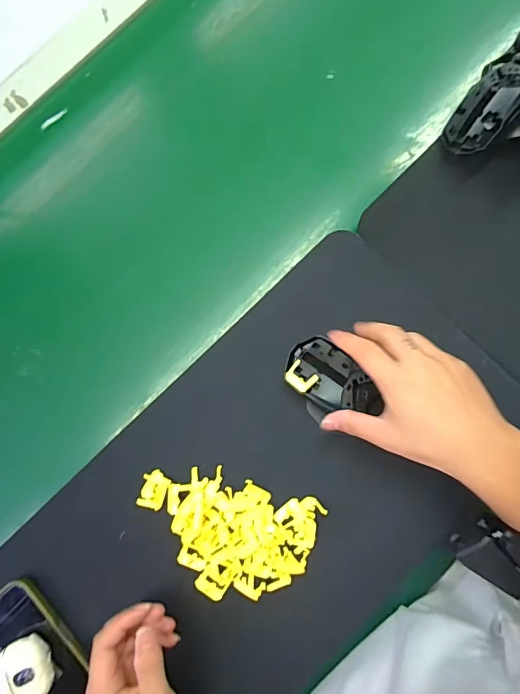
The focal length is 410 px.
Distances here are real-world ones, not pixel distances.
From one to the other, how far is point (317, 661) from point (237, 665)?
0.08 meters

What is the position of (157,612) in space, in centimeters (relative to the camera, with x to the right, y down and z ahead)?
(-9.1, 23.6, 36.9)

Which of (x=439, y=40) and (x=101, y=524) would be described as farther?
(x=439, y=40)

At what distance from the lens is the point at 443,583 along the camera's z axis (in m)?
0.41

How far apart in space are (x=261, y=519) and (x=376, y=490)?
0.14 m

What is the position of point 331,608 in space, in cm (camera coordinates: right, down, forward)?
(7.5, 27.4, 43.4)

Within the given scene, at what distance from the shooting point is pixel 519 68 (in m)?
0.40

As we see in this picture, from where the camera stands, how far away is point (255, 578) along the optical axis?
40.1 centimetres

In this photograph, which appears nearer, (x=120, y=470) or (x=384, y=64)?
(x=120, y=470)

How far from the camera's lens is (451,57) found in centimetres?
64.0

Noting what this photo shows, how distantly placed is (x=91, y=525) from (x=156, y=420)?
0.391ft

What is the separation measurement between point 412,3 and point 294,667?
34.01 inches

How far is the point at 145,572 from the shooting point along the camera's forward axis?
42.1 centimetres

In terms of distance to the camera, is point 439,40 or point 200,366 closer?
point 200,366

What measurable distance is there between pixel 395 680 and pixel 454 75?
0.78 metres

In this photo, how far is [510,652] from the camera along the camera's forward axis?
30.6 centimetres

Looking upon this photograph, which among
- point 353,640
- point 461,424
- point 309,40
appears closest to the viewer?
point 461,424

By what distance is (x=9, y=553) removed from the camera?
0.41 meters

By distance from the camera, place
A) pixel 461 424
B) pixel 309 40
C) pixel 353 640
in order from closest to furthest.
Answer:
pixel 461 424 → pixel 353 640 → pixel 309 40

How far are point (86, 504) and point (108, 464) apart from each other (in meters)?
0.04

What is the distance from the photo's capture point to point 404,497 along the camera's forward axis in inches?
17.56

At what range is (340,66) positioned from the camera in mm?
645

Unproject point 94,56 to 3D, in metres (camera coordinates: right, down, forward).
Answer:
(-0.206, -0.361, 0.514)
